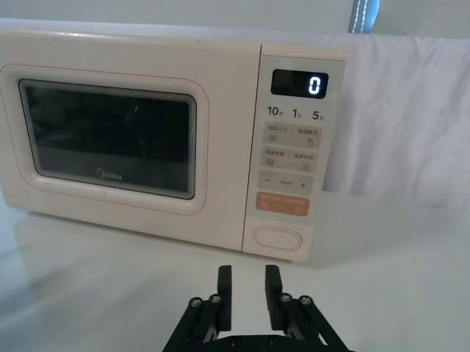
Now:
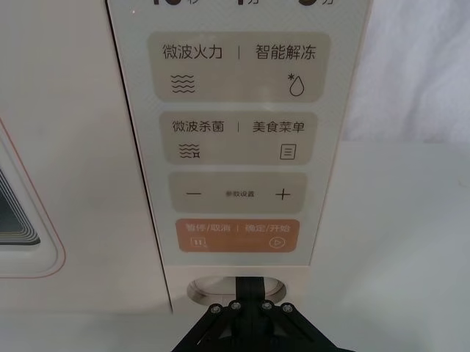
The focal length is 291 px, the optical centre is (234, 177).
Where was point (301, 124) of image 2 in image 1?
[312, 156]
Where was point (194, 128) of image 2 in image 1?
[273, 153]
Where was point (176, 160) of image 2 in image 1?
[264, 165]
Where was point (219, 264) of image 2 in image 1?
[271, 219]
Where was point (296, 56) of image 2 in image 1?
[311, 133]
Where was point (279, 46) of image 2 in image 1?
[305, 129]
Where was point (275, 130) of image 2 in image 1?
[302, 157]
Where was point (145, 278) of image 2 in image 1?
[234, 223]
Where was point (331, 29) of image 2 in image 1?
[322, 126]
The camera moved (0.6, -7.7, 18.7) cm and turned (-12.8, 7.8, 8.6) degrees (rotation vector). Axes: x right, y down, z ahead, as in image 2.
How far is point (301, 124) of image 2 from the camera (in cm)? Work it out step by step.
Same point in image 1: (312, 156)
Lens distortion: small
Without the rotation = (312, 156) rotated by (12.8, -7.8, -8.6) degrees = (264, 81)
Parallax in y = 81 - 124 = -43 px
Pixels from centre = 81 - 177 = -96 px
Depth = (focal length × move down - pixels from centre × move ahead) / parallax = (291 × (-7.7) - (-96) × 18.7) / (-43) = (-2240.7 - (-1795.2)) / (-43) = -445.5 / (-43) = 10.4 cm
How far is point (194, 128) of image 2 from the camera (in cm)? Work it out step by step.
Same point in image 1: (273, 153)
Lens distortion: small
Without the rotation = (273, 153) rotated by (12.8, -7.8, -8.6) degrees = (225, 83)
Parallax in y = 83 - 128 = -45 px
Pixels from centre = 83 - 177 = -94 px
Depth = (focal length × move down - pixels from centre × move ahead) / parallax = (291 × (-7.7) - (-94) × 18.7) / (-45) = (-2240.7 - (-1757.8)) / (-45) = -482.9 / (-45) = 10.7 cm
